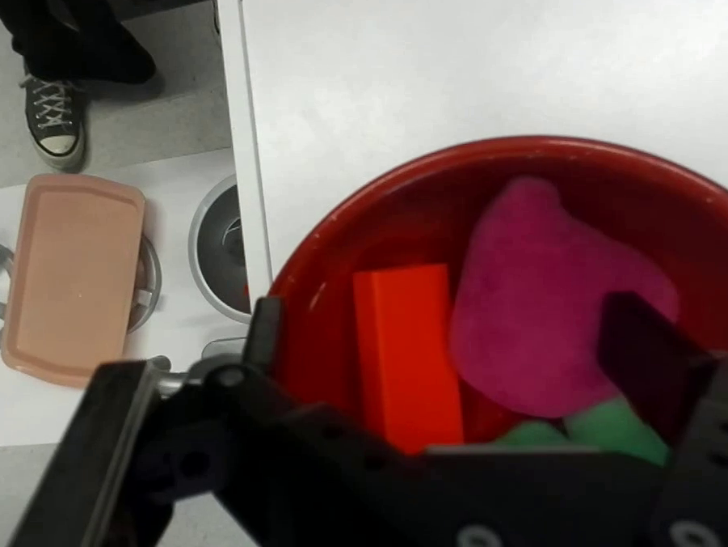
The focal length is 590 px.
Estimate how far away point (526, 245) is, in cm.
16.6
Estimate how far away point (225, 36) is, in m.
0.234
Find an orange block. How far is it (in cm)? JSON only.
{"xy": [402, 301], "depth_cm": 18.6}
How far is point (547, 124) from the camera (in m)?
0.209
